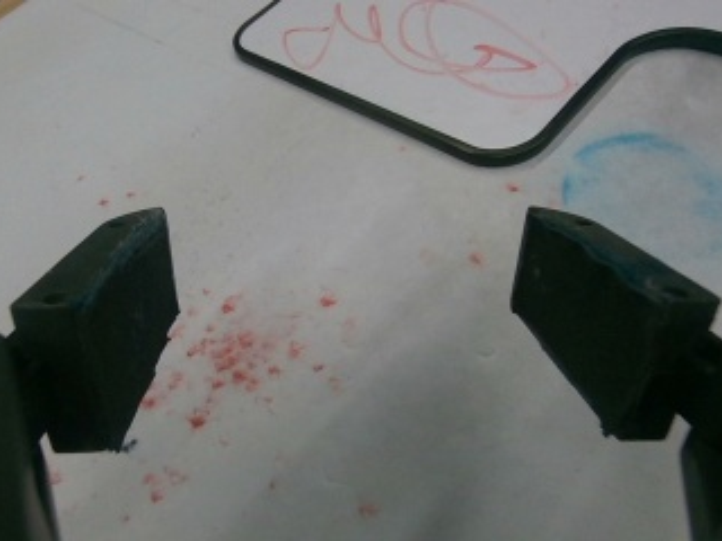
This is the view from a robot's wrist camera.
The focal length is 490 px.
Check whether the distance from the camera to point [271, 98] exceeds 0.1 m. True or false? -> true
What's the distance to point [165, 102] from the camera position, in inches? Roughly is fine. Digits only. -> 9
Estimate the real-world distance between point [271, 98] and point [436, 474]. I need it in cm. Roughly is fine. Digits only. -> 16
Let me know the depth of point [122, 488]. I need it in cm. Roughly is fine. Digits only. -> 13
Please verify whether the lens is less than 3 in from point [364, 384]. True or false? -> false
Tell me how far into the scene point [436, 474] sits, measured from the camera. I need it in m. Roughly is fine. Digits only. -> 0.12
